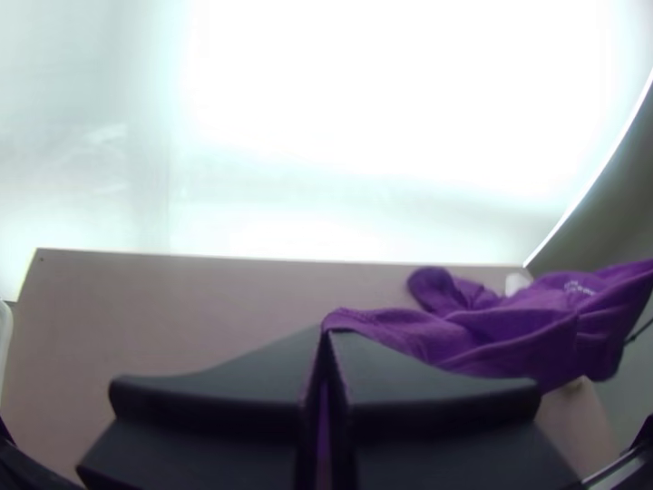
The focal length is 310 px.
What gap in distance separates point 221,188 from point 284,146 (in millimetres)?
140

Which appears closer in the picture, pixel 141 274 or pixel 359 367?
pixel 359 367

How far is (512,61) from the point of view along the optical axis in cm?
47.5

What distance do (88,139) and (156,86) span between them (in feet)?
0.519

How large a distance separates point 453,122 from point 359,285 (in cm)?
37.7

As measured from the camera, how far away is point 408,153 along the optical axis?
598 millimetres

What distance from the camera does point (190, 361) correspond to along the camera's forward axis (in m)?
0.360

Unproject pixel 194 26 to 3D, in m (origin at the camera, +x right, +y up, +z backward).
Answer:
(-0.188, 0.315, -0.340)

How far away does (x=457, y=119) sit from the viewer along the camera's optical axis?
1.836ft

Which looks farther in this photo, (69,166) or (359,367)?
(69,166)

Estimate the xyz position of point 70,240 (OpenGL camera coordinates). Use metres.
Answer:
(-0.560, 0.014, -0.516)

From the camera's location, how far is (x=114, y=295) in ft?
1.254

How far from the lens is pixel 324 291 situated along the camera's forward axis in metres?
0.523

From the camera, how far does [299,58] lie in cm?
41.9

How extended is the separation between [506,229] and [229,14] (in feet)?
3.066

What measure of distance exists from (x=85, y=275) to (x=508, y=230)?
1086 mm

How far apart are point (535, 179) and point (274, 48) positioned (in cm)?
77.1

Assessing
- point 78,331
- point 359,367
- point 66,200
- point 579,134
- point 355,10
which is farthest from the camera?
point 579,134

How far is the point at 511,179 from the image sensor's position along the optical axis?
2.365 feet

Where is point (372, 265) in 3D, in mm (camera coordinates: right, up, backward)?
(90, -40, -611)

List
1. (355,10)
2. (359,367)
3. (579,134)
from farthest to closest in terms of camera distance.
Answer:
(579,134)
(355,10)
(359,367)

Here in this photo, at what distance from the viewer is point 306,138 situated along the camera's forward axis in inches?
20.64

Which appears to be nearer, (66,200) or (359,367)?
(359,367)
